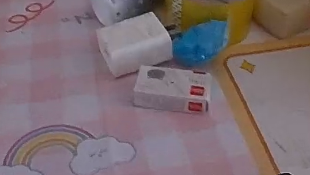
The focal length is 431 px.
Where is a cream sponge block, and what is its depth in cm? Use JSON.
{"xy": [283, 9], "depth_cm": 37.2}
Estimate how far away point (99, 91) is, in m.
0.341
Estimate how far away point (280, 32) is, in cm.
38.2
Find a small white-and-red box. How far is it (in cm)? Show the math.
Location: (174, 88)
Endpoints: (135, 86), (210, 93)
Size in the image = √((210 - 135)² + (93 - 86)²) = 75 px
Real size ≈ 5.6 cm
Distance = focal length × real size / size in the image = 431 × 5.6 / 75 = 32.2 cm
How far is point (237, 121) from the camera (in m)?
0.312
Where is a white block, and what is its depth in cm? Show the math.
Location: (133, 44)
Endpoints: (101, 55), (169, 33)
Size in the image = √((169 - 101)² + (55 - 33)²) = 71 px
Real size ≈ 5.7 cm
Distance = focal length × real size / size in the image = 431 × 5.7 / 71 = 34.6 cm
